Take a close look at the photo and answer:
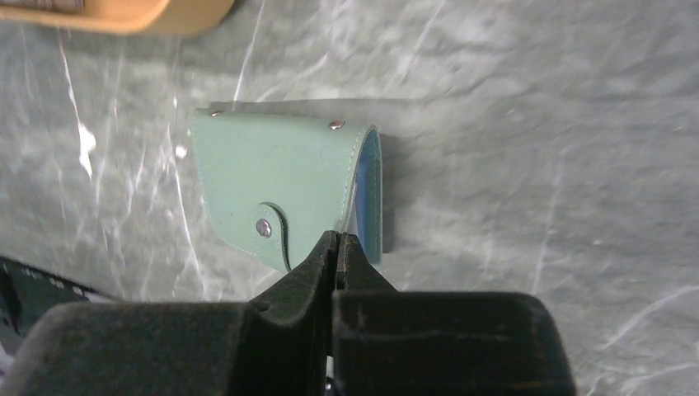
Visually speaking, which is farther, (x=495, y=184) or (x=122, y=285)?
(x=122, y=285)

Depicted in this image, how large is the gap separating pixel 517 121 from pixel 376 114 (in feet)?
0.20

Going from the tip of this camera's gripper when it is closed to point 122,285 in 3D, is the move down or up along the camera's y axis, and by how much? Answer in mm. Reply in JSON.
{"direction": "down", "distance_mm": 51}

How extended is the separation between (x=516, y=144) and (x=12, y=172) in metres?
0.36

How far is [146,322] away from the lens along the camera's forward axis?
0.03 metres

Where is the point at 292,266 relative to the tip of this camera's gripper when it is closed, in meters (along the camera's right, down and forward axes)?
(-0.026, 0.016, 0.028)

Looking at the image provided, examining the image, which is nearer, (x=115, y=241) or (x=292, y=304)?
(x=292, y=304)

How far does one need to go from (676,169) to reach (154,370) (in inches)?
6.85

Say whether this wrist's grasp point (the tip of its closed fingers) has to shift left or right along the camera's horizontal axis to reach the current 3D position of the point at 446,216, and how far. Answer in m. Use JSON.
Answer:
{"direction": "right", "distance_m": 0.049}

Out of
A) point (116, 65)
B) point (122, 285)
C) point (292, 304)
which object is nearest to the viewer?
point (292, 304)

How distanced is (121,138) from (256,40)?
120 millimetres

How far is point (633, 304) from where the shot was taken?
0.15 m

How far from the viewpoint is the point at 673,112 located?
0.13 m

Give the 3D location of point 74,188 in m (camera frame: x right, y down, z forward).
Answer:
(-0.205, -0.006, 0.257)

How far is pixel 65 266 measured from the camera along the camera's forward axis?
0.30m

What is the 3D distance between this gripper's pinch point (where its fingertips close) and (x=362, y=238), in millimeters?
20

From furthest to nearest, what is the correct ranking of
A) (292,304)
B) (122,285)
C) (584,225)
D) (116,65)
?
1. (122,285)
2. (116,65)
3. (584,225)
4. (292,304)

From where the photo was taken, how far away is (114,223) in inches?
10.05

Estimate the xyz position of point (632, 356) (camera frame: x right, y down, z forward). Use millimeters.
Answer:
(127, 73, 162)

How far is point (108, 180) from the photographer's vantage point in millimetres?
242

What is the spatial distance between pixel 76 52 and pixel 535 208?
0.27 m

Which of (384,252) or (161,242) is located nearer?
(384,252)

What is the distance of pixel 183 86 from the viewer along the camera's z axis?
0.642ft

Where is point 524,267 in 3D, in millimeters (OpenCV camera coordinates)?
(78, 33, 165)

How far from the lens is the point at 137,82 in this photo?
0.21 metres

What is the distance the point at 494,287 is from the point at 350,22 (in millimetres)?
139

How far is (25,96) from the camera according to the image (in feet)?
0.80
